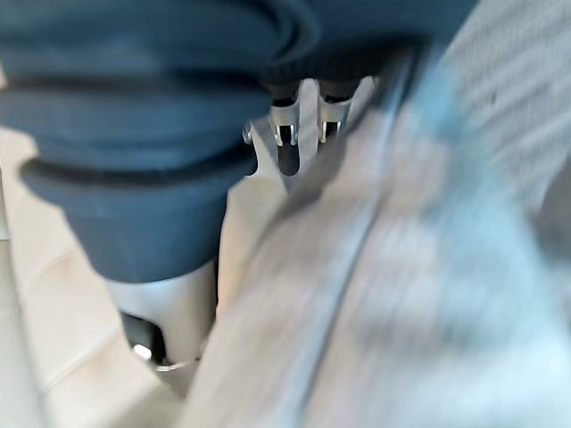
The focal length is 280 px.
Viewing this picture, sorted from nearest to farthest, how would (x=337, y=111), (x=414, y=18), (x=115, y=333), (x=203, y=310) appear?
(x=414, y=18) < (x=203, y=310) < (x=337, y=111) < (x=115, y=333)

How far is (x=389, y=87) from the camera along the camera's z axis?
6.6cm

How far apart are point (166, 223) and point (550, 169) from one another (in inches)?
25.49

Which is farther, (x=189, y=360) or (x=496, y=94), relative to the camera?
(x=496, y=94)

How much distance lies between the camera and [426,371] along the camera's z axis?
55 mm

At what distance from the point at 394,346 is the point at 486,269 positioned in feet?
0.09

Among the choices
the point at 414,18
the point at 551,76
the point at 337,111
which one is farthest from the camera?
the point at 551,76

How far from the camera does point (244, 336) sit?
68mm

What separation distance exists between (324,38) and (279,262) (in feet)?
0.15

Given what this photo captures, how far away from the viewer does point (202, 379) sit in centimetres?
7.4

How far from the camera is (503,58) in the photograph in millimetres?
516

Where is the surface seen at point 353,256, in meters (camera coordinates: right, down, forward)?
(0.018, 0.006, 0.062)

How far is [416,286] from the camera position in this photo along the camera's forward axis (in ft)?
0.20

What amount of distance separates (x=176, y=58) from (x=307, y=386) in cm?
6.0

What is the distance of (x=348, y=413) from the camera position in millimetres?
64

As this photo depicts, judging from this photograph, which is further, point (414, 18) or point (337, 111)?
point (337, 111)

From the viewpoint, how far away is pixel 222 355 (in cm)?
7.1

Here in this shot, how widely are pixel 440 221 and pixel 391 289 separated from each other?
0.02 meters

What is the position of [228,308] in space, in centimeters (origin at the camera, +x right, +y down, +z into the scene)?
(-1.2, 2.1, 7.4)

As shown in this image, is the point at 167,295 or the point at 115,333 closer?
the point at 167,295

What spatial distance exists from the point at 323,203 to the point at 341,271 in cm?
1.7

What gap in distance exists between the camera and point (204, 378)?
7.4 cm

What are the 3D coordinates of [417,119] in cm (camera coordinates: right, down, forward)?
(3.5, -2.7, 6.8)
